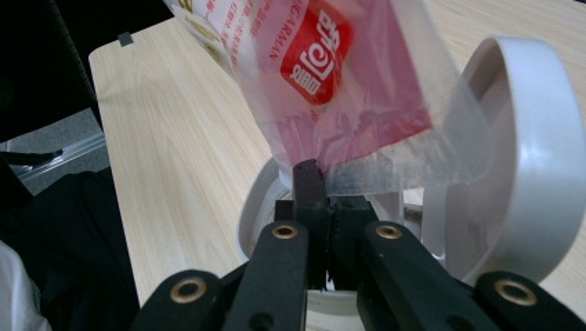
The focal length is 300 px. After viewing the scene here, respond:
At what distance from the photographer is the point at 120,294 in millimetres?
330

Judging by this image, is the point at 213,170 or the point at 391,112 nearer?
the point at 391,112

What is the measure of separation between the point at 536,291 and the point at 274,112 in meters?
0.095

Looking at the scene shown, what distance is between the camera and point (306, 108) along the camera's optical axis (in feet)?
0.341

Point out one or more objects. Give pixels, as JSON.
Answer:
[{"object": "clear bag", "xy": [332, 76]}]

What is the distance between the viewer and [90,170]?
1.194m

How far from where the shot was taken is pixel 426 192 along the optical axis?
0.437 feet

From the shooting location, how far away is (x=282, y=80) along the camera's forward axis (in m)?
0.102

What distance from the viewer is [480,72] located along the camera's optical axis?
0.102 meters

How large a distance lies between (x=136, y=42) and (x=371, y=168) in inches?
21.64

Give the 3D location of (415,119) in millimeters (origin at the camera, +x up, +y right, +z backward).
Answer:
(11, 29, -70)

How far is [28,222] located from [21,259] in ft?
0.327

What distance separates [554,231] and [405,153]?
3.5cm

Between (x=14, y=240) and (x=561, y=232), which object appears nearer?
(x=561, y=232)

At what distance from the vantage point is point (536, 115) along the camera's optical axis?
6.8cm

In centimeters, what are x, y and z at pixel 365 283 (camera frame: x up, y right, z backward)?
(-2.9, 1.8, -7.3)

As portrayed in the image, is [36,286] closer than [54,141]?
Yes

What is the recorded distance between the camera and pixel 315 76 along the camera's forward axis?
0.091 m
